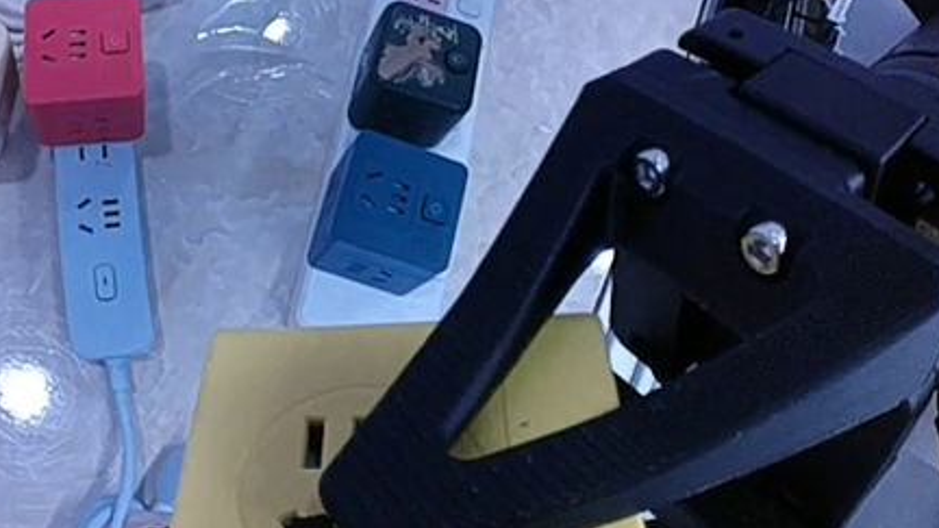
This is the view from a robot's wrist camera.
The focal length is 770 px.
<question>If the image is split into two equal columns numbered 0 and 1 from the right, which holds the white power strip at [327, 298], column 1 or column 0?</question>
<answer>column 1</answer>
<question>Is the white power strip's pixel x-coordinate less than half the image width?</question>
<answer>yes</answer>
